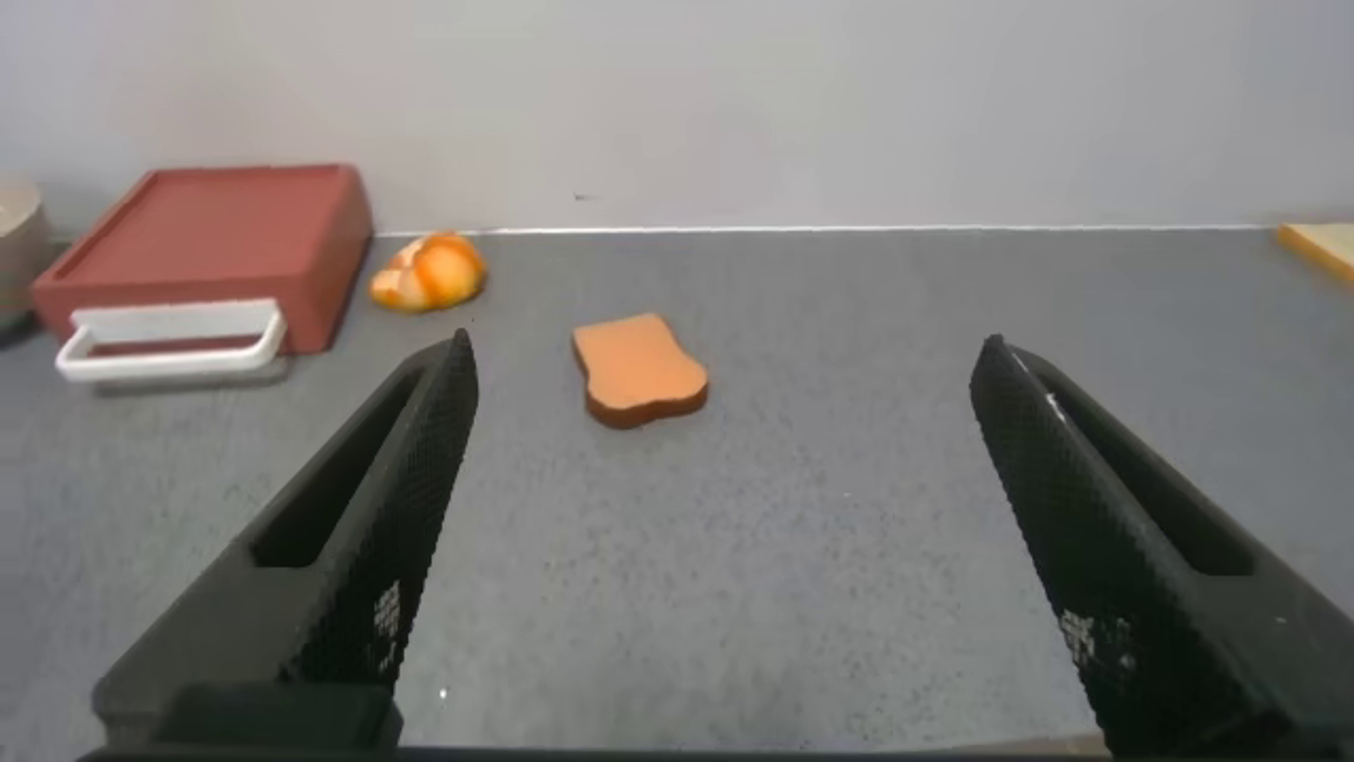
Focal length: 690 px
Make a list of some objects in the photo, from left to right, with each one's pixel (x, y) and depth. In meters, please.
red box with white handle: [193, 267], 0.547 m
orange croissant: [434, 271], 0.621 m
brown bread slice: [635, 369], 0.550 m
yellow wooden board: [1331, 246], 0.742 m

